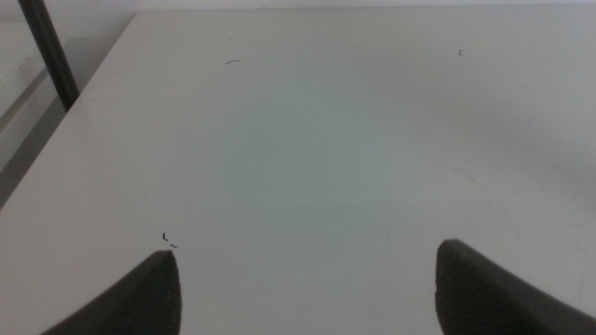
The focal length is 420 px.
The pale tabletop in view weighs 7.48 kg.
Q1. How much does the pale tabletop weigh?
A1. 7.48 kg

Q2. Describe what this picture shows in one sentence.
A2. A mostly bare, pale grey flat surface with a few small dark marks is seen from above, with two dark, blurry gripper fingers at the bottom edge and a dark pole at the top left.

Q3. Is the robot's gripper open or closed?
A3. The gripper is open.

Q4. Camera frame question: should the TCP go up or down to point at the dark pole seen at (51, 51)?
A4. Up

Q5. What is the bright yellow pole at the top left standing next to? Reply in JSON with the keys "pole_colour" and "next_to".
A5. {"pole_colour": "dark or black, not bright yellow", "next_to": "the left edge of the pale flat surface"}

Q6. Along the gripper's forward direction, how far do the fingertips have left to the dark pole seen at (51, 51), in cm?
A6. 29.9 cm

